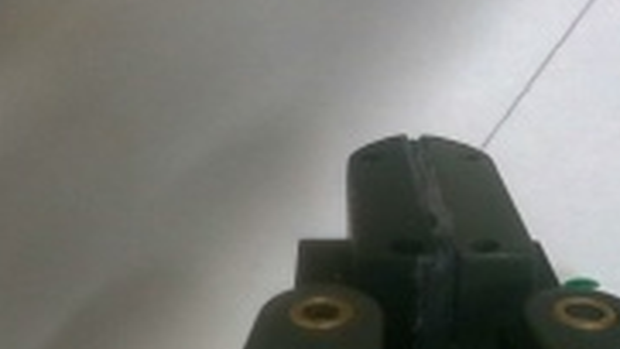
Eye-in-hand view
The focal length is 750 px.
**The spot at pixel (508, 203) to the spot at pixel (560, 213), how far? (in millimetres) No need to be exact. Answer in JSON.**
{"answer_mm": 57}

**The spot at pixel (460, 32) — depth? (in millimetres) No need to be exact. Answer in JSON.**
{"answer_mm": 166}

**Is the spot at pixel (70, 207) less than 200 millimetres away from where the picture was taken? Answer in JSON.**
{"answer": true}

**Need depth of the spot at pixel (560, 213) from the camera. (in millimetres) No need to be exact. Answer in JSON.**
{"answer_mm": 149}

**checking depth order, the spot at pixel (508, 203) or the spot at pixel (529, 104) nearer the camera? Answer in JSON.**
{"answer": "spot at pixel (508, 203)"}

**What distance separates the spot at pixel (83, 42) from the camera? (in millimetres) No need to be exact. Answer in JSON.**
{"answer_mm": 162}

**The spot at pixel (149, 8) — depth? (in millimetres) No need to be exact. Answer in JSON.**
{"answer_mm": 166}

